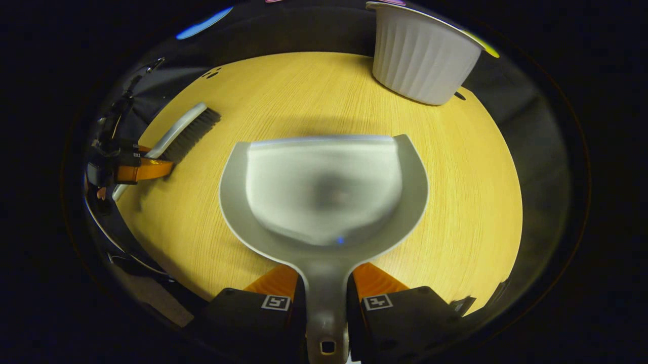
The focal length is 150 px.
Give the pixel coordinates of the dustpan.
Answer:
(324, 192)

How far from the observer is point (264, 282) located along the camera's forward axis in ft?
0.285
